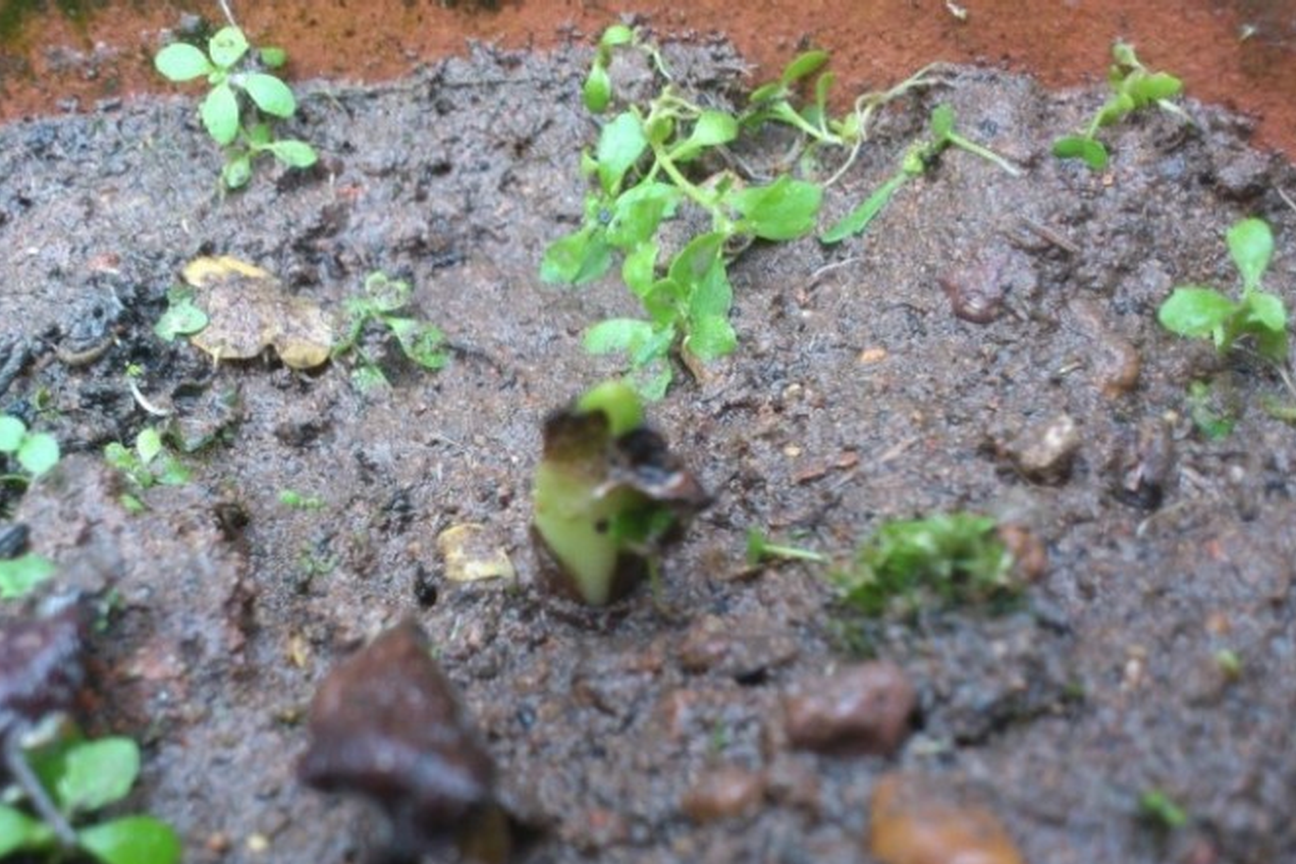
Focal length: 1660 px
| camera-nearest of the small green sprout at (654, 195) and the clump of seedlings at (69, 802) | The clump of seedlings. |
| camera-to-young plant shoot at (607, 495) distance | 17.1 centimeters. |
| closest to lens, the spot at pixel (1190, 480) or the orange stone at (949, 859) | The orange stone at (949, 859). |
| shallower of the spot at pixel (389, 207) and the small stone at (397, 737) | The small stone at (397, 737). |
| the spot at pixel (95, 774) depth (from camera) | 16.0 centimeters. |
